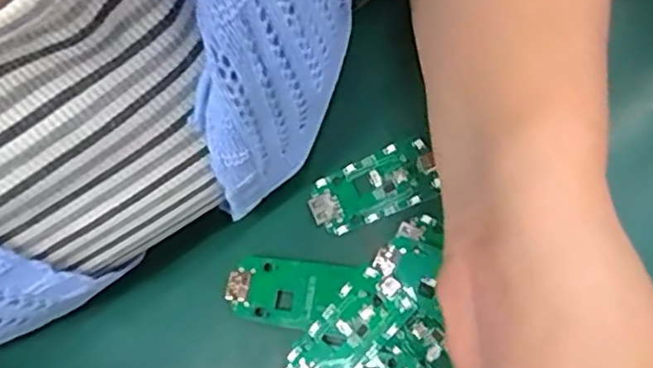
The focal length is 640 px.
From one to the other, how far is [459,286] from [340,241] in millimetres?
144

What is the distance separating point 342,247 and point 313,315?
0.112ft

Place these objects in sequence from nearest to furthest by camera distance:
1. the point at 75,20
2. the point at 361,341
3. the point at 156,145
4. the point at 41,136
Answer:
the point at 75,20 < the point at 41,136 < the point at 156,145 < the point at 361,341

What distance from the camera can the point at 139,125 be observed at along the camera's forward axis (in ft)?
0.708

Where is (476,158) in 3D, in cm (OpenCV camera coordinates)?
(4.0, -0.7, 16.7)

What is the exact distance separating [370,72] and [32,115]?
0.162 meters

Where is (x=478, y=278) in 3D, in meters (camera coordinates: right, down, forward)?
(0.037, 0.023, 0.150)

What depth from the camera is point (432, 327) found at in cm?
28.6

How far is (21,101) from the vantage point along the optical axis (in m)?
0.193

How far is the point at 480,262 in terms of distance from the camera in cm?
14.9

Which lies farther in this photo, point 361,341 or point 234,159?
point 361,341

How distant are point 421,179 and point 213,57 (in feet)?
0.455

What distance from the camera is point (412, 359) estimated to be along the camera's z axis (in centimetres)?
28.1

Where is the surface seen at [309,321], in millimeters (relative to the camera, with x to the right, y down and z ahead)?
(-7, 62, 289)

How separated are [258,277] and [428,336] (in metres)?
0.082

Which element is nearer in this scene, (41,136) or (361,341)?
(41,136)

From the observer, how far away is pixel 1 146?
19.7cm

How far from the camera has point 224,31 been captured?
0.611 feet

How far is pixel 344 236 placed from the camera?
0.986ft

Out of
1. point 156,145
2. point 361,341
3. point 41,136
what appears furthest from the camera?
point 361,341

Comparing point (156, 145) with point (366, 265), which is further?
point (366, 265)

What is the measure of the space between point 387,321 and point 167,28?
15.5 centimetres

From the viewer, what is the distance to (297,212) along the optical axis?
0.309 metres
